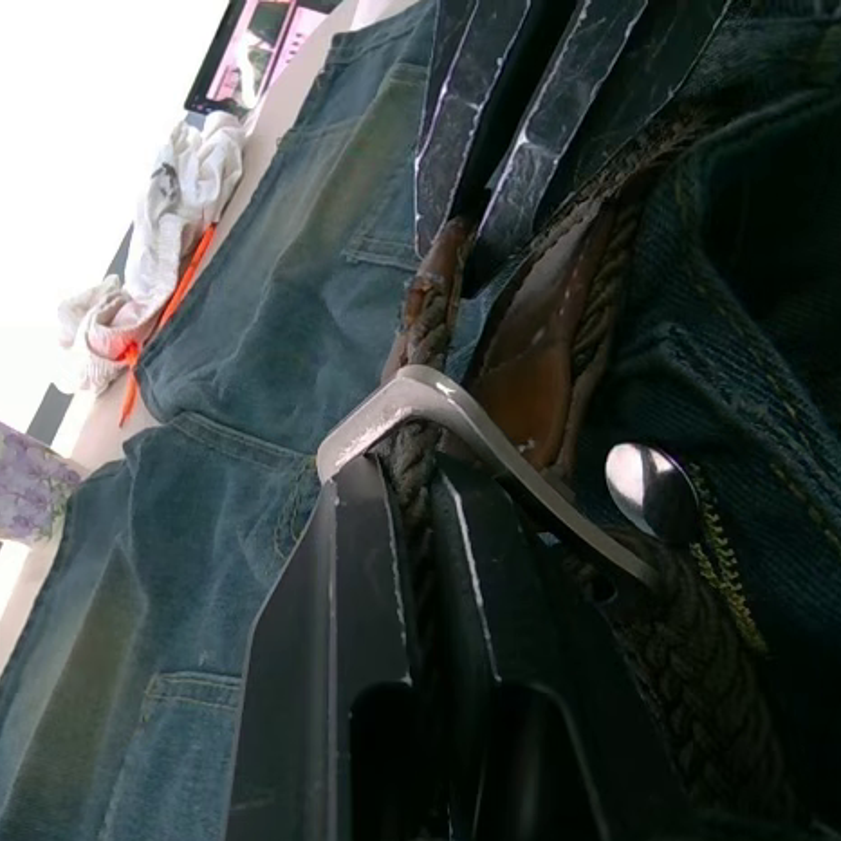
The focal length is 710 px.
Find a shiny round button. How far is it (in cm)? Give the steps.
Pixel: (652, 491)
Opposite edges: (619, 445), (688, 542)
Size in pixels = sqrt((688 - 619)**2 + (542 - 445)**2) = 119 px
True size ~ 1.7 cm
Depth = focal length * true size / size in pixels = 710 * 1.7 / 119 = 10.1 cm
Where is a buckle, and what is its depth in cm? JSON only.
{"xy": [466, 428], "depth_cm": 8.9}
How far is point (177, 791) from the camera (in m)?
0.212
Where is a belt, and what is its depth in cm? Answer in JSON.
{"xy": [549, 343], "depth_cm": 10.3}
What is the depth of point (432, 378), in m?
0.092
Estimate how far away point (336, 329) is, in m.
0.265
